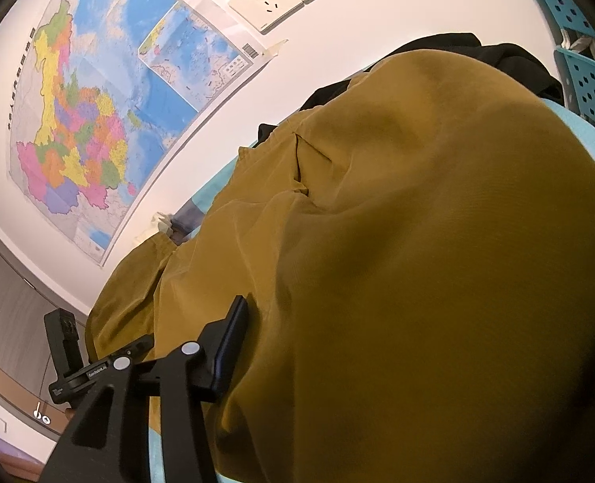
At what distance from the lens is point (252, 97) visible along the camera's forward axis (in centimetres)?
38.0

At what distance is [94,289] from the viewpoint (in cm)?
81.7

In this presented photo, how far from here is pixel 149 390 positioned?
0.195 ft

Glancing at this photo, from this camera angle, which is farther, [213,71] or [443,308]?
[213,71]

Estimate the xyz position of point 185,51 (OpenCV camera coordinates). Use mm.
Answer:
(-199, -342, 303)

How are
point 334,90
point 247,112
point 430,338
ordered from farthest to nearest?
point 247,112 > point 334,90 > point 430,338

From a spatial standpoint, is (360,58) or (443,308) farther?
(360,58)

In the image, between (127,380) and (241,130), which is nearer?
(127,380)

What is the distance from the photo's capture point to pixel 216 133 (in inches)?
15.92

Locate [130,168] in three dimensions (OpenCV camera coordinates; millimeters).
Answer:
(-366, -161, 427)

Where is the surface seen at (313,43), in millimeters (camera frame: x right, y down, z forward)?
(31, -362, 337)

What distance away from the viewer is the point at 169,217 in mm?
481

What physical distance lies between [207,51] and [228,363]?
18.37 inches

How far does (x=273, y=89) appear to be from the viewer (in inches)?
14.89

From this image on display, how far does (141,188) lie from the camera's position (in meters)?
0.463

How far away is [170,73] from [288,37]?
22.4 cm

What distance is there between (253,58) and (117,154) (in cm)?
34.8

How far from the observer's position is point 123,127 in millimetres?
362

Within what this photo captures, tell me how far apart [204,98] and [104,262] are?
2.262 ft

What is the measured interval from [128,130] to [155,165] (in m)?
0.099

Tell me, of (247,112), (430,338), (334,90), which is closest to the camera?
(430,338)

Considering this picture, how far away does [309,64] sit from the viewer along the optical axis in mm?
359

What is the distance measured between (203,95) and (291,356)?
454 millimetres
